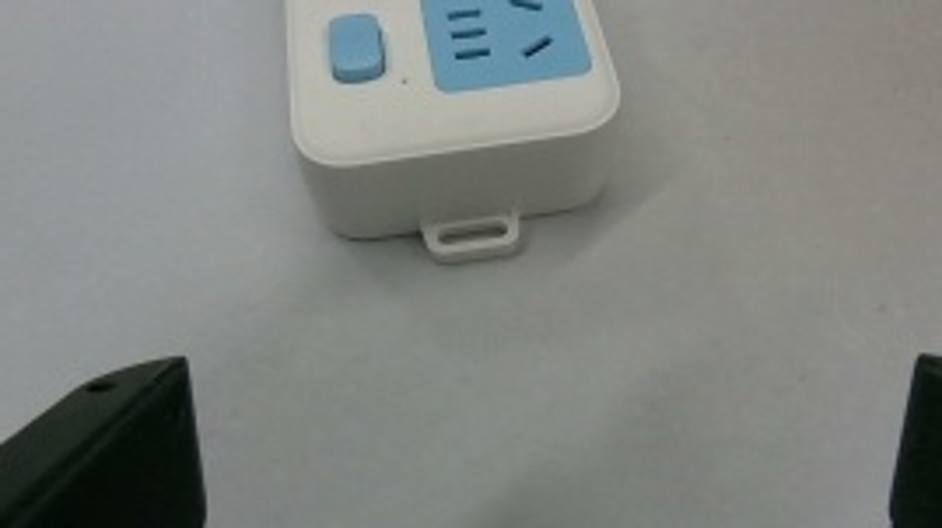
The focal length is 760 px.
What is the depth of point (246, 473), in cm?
15.2
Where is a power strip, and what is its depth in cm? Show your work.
Location: (453, 75)
Opposite edges: (292, 87), (618, 87)
Size in pixels = 618 − 292 = 326 px
Physical size ≈ 7.1 cm
Distance = focal length × physical size ÷ size in pixels = 760 × 7.1 ÷ 326 = 16.6 cm
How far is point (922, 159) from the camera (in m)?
0.186
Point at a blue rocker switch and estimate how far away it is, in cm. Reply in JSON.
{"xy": [355, 36], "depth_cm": 16.8}
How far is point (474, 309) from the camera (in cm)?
16.9
